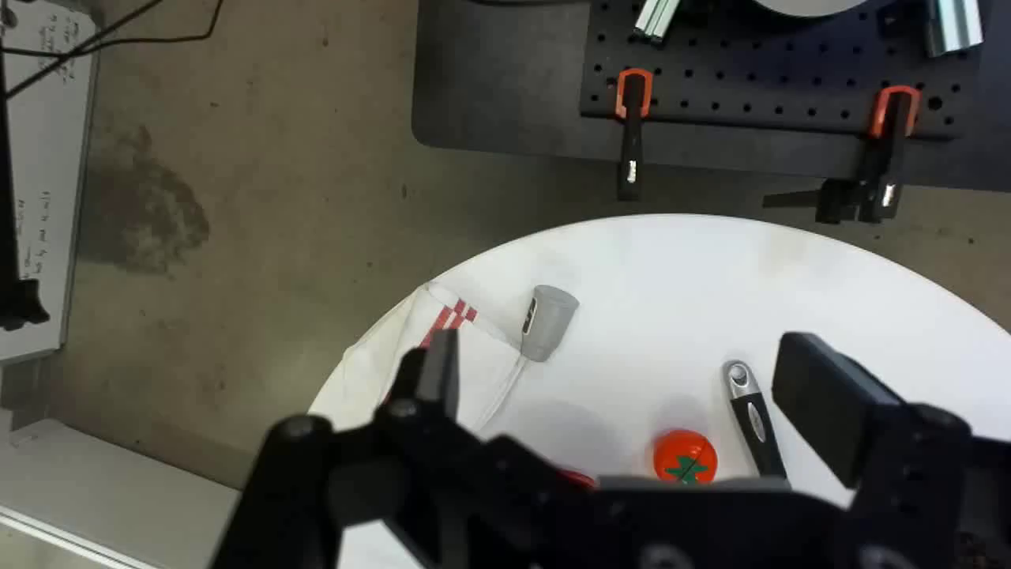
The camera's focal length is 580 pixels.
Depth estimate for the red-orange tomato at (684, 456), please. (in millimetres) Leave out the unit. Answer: 559
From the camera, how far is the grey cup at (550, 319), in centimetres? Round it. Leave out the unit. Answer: 58
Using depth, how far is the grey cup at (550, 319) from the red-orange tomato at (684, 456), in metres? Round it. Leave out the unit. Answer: 0.18
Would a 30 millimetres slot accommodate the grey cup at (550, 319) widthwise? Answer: No
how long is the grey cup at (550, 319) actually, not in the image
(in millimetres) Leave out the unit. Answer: 78
